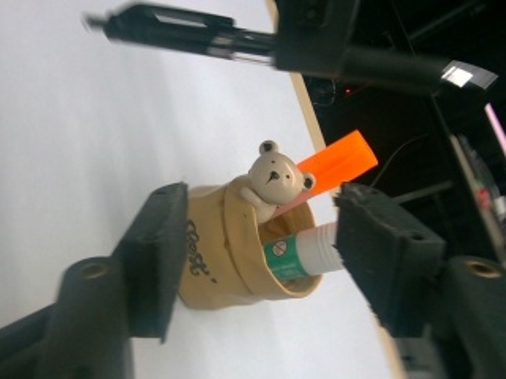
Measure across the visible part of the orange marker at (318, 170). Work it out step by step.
Real size ≈ 2.2 cm
Edges: (311, 157), (330, 190)
Size in the image = sqrt((330 - 311)^2 + (190 - 157)^2) = 38 px
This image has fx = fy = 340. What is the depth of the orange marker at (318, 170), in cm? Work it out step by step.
Depth = focal length * real size / size in the image = 340 * 2.2 / 38 = 19.7 cm
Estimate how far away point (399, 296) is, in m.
0.072
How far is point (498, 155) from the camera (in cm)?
155.4
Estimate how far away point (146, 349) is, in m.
0.191
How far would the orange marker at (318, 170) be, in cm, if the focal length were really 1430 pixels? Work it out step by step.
Depth = focal length * real size / size in the image = 1430 * 2.2 / 38 = 82.8 cm
